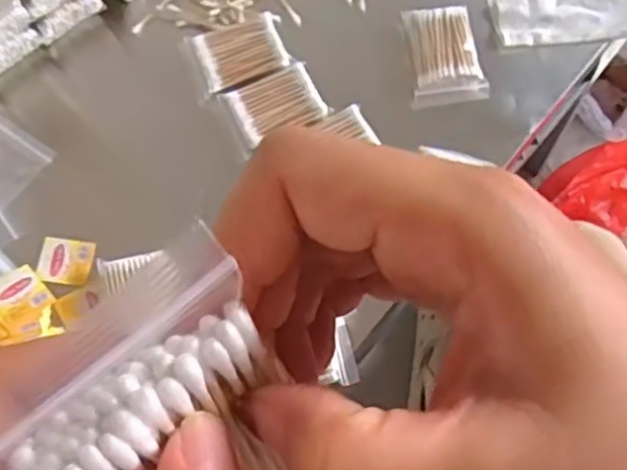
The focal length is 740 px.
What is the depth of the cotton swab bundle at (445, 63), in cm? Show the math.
Edge pixels: (439, 7), (452, 103)
Actual size ≈ 8.8 cm
Apparent size = √((452 − 439)² + (103 − 7)²) = 97 px
Distance = focal length × actual size / apparent size = 740 × 8.8 / 97 = 67.1 cm
